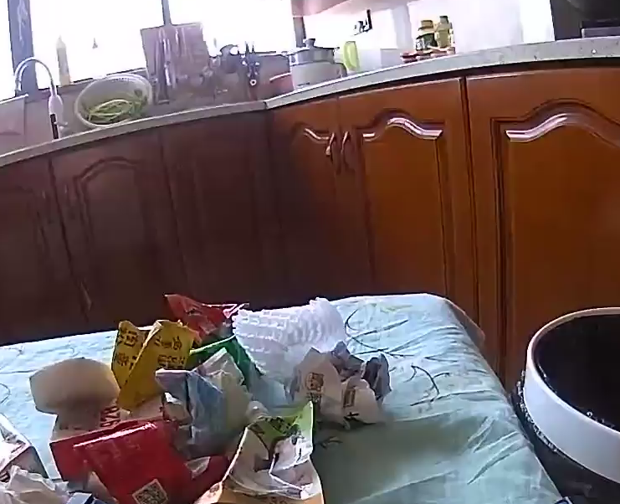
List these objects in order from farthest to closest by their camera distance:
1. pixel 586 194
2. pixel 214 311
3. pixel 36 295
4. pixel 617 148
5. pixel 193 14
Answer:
pixel 193 14 > pixel 36 295 > pixel 586 194 > pixel 617 148 > pixel 214 311

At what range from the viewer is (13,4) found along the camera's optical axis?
1728mm

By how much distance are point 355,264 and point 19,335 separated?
1.009 m

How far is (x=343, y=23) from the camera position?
81.06 inches

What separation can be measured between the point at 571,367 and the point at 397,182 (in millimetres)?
792

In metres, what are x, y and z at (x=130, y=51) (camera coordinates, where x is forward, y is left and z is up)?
(1.880, 0.709, 0.830)

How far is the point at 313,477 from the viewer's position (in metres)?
0.225

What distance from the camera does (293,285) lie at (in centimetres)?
173.2

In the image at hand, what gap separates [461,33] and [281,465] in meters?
1.227

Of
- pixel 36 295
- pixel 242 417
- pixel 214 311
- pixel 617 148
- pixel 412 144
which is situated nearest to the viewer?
pixel 242 417

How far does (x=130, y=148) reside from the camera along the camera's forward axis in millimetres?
1450

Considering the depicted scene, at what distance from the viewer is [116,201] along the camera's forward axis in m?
1.453

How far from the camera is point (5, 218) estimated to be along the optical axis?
4.289 ft

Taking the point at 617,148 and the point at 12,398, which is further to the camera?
the point at 617,148

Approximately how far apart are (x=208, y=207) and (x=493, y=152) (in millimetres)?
975

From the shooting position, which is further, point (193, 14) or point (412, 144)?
point (193, 14)

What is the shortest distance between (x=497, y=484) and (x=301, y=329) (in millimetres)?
152

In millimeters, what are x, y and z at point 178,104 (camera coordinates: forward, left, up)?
(1816, 480, 559)

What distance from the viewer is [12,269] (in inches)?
52.48

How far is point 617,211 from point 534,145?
0.575ft

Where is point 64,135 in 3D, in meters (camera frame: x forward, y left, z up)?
(1.673, 0.872, 0.450)

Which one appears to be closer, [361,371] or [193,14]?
[361,371]

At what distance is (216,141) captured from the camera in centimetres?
156.1
